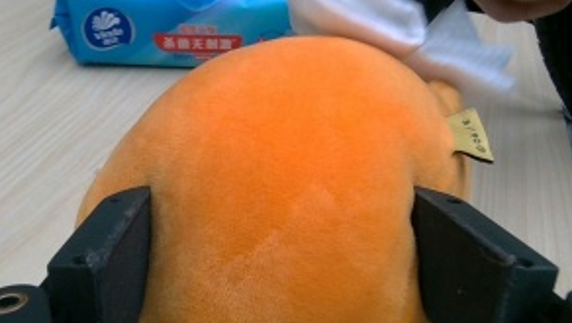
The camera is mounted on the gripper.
depth reading for the small yellow tag at (471, 136) (cm): 11.1
closer: point (561, 63) or point (375, 49): point (375, 49)
point (75, 265) z distance from camera (cm): 6.0
